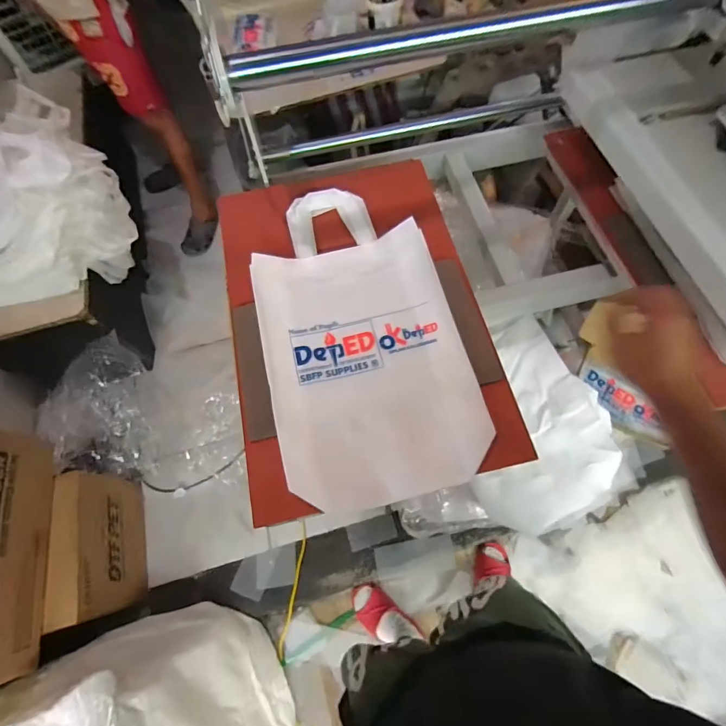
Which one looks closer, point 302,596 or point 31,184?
point 31,184

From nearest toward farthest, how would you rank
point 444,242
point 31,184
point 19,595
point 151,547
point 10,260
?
1. point 444,242
2. point 19,595
3. point 31,184
4. point 10,260
5. point 151,547

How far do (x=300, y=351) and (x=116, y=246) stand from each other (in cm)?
103.0

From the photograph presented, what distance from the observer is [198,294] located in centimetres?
167.0

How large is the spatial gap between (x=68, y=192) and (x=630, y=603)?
2.124 m

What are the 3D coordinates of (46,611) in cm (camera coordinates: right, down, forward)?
(-77.8, 61.0, 96.1)

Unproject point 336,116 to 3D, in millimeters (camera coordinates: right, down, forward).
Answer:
(-125, -1171, 1861)

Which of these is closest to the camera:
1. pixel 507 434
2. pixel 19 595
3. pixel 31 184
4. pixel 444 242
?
pixel 507 434

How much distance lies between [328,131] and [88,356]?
1.604 m

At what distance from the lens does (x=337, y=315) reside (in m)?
0.634

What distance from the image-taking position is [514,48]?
3.356 feet

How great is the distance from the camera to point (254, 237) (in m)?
0.708

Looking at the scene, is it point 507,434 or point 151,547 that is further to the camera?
point 151,547

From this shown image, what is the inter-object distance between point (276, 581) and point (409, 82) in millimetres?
2211

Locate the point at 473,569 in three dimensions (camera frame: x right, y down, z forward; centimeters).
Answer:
(36.3, 67.9, 128.7)

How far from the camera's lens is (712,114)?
604 millimetres

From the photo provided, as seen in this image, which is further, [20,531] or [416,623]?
[416,623]

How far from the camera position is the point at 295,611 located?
1243 millimetres

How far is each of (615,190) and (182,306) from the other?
151.6 cm

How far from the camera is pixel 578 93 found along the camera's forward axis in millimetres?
681

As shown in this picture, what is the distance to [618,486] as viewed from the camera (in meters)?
1.352

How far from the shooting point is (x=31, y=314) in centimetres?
115.3

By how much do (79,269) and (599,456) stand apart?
145.6cm
